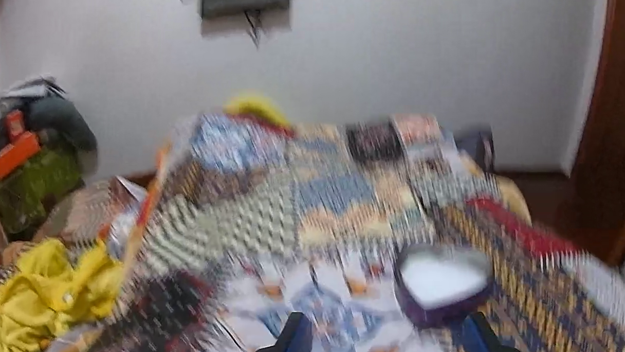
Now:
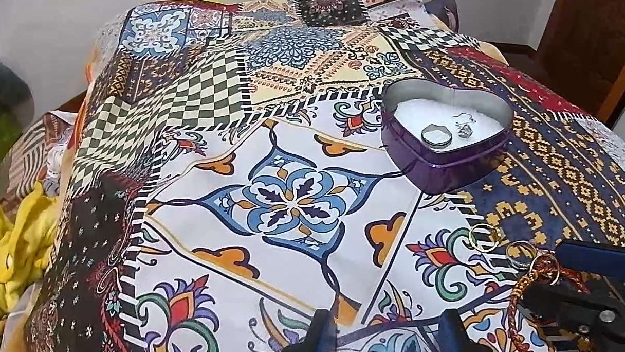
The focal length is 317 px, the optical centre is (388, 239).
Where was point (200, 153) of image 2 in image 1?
[259, 280]
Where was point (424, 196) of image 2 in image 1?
[415, 332]
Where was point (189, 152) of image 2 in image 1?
[251, 277]
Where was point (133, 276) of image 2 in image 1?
out of view
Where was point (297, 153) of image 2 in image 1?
[330, 291]
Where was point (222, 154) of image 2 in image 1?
[275, 283]
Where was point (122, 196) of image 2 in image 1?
[197, 296]
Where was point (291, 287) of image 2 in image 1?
out of view
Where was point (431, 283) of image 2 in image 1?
out of view
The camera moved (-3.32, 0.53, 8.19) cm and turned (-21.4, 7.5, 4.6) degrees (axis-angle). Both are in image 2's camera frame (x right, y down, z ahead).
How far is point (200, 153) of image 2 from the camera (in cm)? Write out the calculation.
Match in image 1: (259, 280)
Lens distortion: too large to triangulate
Depth by eye ~ 19.0 cm
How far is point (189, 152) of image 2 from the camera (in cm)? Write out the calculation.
Match in image 1: (251, 277)
Lens distortion: too large to triangulate
Depth by eye ~ 18.3 cm
